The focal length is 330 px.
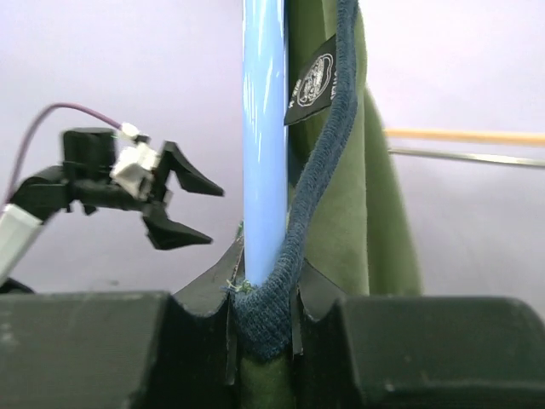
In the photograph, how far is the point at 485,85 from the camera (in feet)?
2.381

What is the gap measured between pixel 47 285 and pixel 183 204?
1.350ft

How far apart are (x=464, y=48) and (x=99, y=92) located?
860 millimetres

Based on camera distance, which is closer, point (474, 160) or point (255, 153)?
point (255, 153)

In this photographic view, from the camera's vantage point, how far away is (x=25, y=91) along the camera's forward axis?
71.4cm

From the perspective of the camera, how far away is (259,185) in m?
0.090

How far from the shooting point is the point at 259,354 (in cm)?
8.4

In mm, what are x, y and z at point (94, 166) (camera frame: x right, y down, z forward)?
(-265, -55, 488)

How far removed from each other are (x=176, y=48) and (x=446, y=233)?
0.887 m

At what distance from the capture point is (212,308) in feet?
0.221

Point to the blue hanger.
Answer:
(264, 128)

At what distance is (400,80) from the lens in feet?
2.820

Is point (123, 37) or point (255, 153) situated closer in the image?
point (255, 153)

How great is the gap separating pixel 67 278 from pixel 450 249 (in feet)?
3.284

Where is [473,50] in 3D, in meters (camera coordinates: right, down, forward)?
(0.439, -0.338, 0.726)

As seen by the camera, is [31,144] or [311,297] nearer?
[311,297]

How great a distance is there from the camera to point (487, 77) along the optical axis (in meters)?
0.719

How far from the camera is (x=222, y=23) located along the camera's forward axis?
3.322 feet
